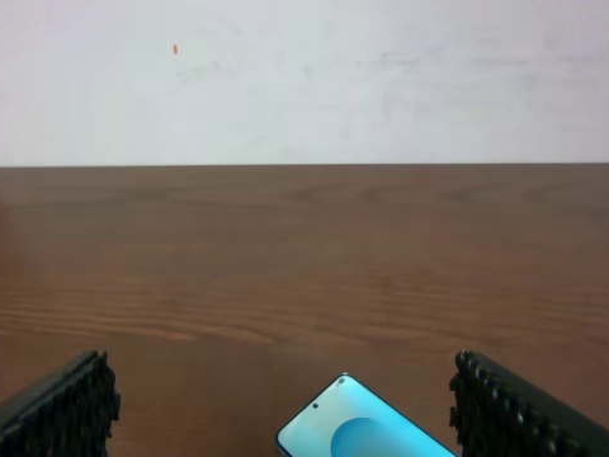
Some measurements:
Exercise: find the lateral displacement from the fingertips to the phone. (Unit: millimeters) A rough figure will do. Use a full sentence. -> The left-right offset of the phone with respect to the end effector is 35 mm right.
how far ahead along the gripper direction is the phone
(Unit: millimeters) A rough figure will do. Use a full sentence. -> The remaining forward travel before the fingers are even with the phone is 103 mm.
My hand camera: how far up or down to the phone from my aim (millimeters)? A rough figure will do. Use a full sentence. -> The tool-frame vertical offset from the gripper line to the phone comes out to 146 mm down.
